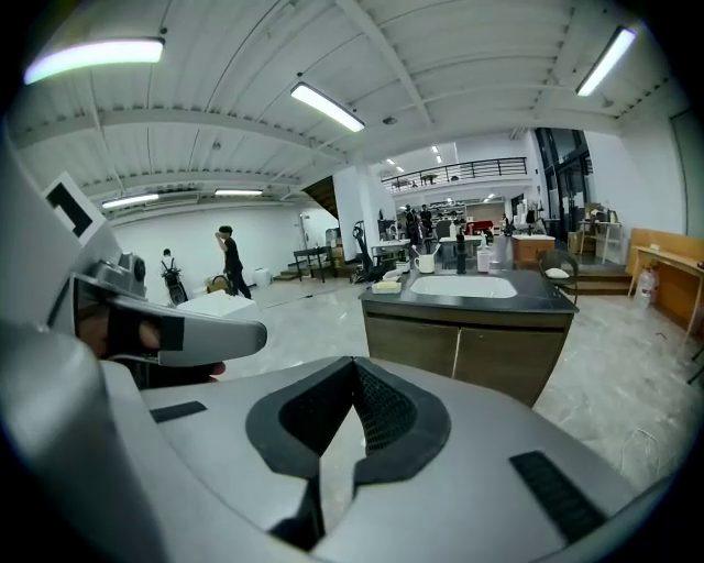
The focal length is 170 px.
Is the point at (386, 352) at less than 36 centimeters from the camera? no
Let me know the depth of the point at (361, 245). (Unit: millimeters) 2433 millimeters
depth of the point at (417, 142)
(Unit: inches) 99.0 inches
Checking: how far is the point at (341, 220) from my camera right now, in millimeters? 4051 millimeters
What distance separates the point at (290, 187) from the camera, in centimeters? 453.5 centimeters
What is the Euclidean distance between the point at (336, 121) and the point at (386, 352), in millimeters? 3148 millimeters
